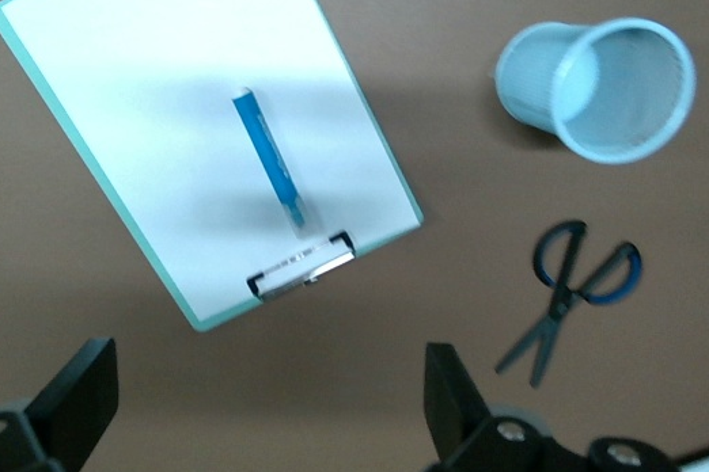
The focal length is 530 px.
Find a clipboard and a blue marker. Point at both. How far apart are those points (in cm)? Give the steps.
Clipboard: pixel (190, 10), depth ≈ 39.5 cm
Blue marker: pixel (247, 107), depth ≈ 40.2 cm
Offset in the image plane ≈ 8.5 cm
Depth offset = 40.2 - 39.5 = 0.7 cm
Total distance = √(offset in the image plane² + depth offset²) = √(8.5² + 0.7²) = 8.5 cm
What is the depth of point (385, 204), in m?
0.437
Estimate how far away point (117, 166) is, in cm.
42.3
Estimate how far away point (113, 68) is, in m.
0.404
